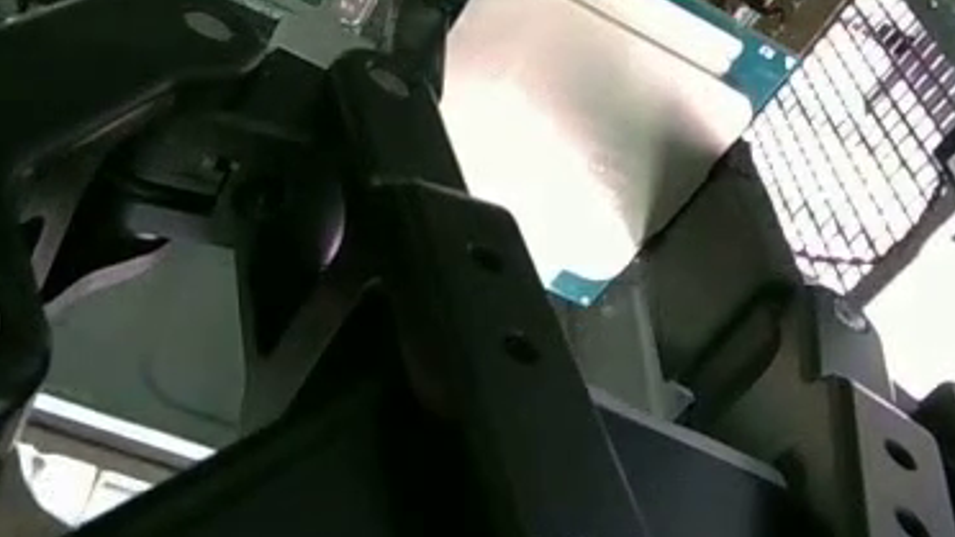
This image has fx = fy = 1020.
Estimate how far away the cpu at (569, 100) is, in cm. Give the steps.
Physical span ≈ 4.3 cm
Endpoints: (462, 10), (686, 199)
Apparent span = √((686 − 462)² + (199 − 10)²) = 293 px
Distance = focal length × physical span ÷ apparent span = 1020 × 4.3 ÷ 293 = 15.0 cm
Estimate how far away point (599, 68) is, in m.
0.147
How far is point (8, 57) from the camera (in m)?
0.094
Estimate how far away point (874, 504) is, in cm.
8.7
